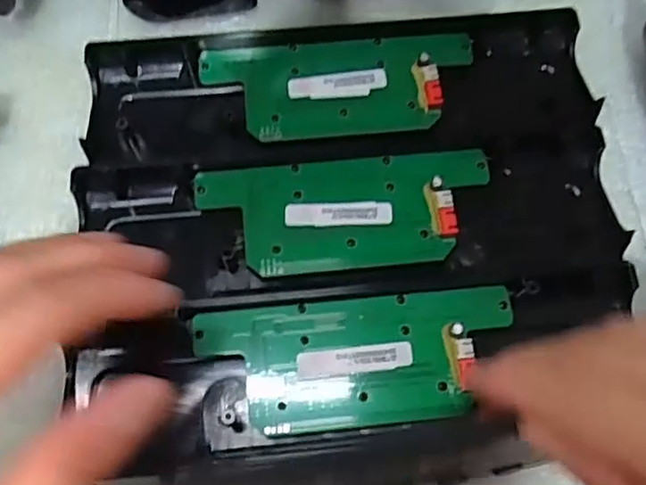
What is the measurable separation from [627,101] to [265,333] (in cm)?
22.3

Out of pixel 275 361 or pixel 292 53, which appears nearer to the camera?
pixel 275 361

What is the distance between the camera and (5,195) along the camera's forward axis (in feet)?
1.012

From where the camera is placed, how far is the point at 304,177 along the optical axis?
0.304 m

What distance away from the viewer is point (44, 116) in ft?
1.069

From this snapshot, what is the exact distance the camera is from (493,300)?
28.4 centimetres

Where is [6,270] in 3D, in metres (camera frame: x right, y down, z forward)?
(-0.082, 0.007, 0.165)

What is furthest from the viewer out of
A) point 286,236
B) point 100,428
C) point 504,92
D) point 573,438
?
point 504,92

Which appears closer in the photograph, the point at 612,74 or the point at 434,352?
the point at 434,352

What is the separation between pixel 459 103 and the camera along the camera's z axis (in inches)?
12.55

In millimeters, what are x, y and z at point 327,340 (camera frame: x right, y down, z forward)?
(2, 42, 277)

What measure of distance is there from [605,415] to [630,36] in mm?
247

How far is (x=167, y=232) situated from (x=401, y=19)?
17.0 cm

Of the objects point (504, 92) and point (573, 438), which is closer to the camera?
point (573, 438)

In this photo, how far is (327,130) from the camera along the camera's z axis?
0.313 metres

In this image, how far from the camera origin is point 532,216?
11.96 inches

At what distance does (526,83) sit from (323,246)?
139 millimetres

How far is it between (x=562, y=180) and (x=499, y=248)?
4.8 centimetres

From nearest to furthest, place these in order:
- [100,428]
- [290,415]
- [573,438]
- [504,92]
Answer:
[100,428]
[573,438]
[290,415]
[504,92]

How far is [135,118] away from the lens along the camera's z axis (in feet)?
1.041

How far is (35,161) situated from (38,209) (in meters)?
0.027

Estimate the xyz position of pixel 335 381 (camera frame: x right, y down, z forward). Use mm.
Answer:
(5, 58, 269)

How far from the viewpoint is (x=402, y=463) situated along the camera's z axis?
0.793 feet
